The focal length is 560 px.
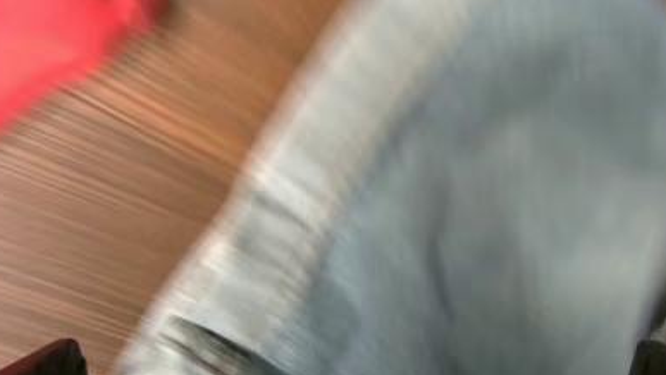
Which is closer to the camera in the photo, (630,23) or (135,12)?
(135,12)

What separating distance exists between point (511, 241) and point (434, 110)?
0.068 m

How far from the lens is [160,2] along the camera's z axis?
0.196m

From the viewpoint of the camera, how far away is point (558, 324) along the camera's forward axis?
0.826 ft

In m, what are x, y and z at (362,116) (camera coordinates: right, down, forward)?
(0.012, -0.028, 0.217)

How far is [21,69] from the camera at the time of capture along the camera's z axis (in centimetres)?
18.5

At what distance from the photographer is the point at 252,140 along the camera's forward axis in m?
0.210

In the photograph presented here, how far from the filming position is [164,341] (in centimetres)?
21.5

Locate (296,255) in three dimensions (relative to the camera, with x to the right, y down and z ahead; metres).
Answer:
(-0.014, 0.026, 0.220)

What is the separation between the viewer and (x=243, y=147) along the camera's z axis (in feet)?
0.688

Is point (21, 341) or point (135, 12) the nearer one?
point (135, 12)

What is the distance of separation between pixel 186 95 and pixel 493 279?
147mm

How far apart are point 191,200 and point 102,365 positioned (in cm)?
6.9

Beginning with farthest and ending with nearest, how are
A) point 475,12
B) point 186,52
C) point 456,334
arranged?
point 456,334 > point 475,12 > point 186,52

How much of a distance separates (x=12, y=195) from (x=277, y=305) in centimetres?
10.1

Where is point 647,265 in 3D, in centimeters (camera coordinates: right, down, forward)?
(15.0, 3.7, 25.8)

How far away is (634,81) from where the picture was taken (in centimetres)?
24.1

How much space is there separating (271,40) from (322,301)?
104mm

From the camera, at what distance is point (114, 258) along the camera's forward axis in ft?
0.676

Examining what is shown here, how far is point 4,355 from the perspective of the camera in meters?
0.203

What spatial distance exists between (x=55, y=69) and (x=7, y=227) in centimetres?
5.7

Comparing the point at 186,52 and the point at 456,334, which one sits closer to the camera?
the point at 186,52

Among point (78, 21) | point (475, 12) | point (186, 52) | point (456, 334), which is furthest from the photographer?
point (456, 334)
